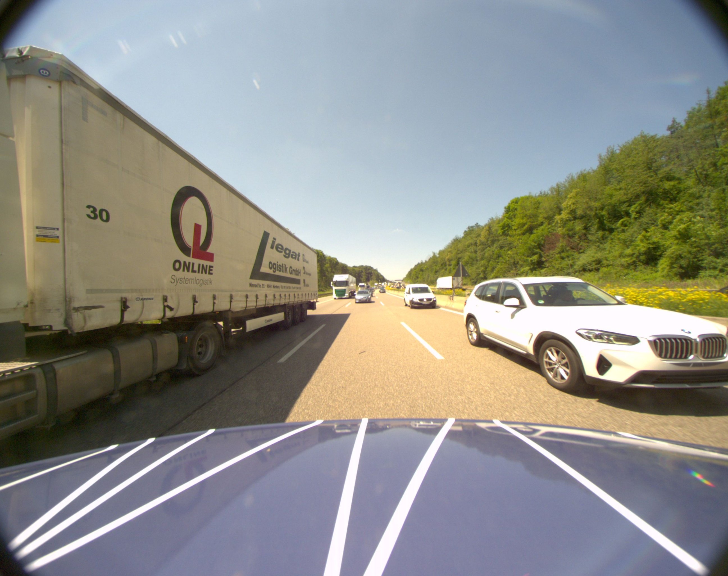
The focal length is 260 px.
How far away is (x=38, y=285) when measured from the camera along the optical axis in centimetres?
257

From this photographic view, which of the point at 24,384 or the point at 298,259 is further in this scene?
the point at 298,259

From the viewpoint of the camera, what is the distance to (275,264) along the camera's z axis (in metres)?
8.80

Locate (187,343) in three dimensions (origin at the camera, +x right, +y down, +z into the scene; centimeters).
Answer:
(-308, 91, 442)

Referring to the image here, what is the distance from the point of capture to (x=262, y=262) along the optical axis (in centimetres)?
757

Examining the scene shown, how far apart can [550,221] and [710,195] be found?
2884 centimetres

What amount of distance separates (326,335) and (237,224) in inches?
192

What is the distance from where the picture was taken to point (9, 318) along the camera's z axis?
2236 mm

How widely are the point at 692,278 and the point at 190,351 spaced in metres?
41.6

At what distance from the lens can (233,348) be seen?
7.72m

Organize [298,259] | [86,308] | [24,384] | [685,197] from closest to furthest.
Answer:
1. [24,384]
2. [86,308]
3. [298,259]
4. [685,197]

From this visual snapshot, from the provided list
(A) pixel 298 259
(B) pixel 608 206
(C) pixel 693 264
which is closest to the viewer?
(A) pixel 298 259

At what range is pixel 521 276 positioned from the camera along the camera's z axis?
56.7 meters

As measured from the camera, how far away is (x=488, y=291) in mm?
6043

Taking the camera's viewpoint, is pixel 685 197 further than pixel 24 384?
Yes

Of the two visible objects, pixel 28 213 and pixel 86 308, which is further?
pixel 86 308

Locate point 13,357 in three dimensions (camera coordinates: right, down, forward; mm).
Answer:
(-3138, 587, 2276)

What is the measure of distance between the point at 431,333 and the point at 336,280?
3225cm

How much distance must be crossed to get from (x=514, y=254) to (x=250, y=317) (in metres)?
67.6

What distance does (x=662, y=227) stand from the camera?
105 feet

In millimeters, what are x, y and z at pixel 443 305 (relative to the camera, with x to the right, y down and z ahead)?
(6080, 1159, 19864)

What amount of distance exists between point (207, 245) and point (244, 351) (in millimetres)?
3543

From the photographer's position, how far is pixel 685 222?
27094 mm
